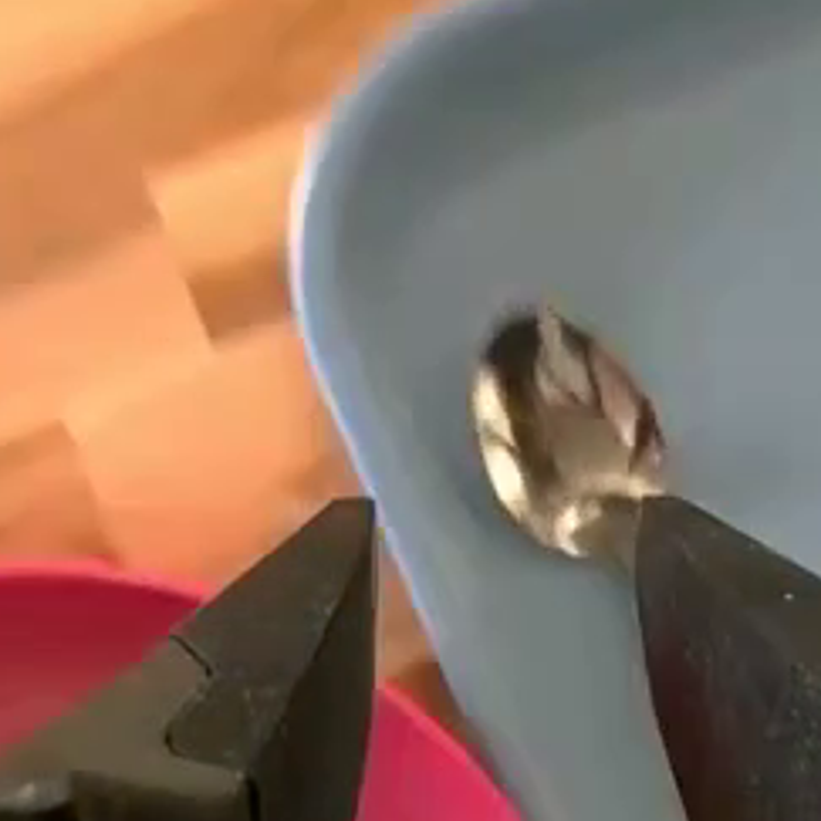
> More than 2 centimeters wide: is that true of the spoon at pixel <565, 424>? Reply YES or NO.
YES
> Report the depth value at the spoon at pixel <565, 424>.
0.250 meters
